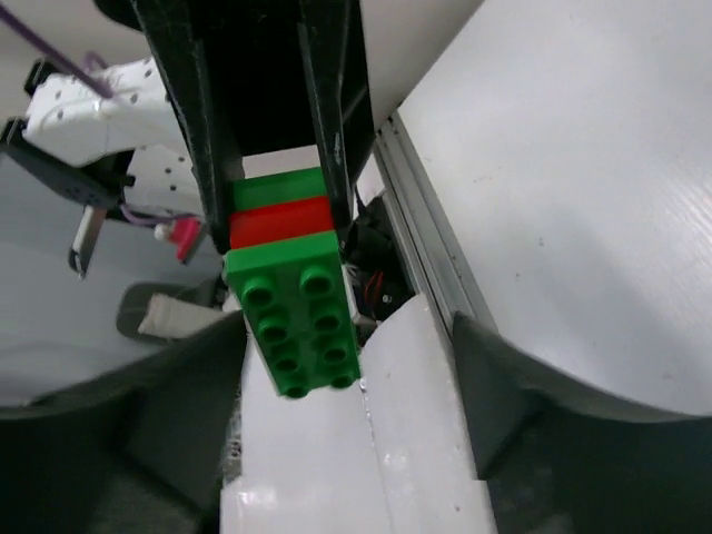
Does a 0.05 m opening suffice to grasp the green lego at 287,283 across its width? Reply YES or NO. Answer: YES
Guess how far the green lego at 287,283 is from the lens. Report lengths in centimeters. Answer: It's 12.2 cm away.
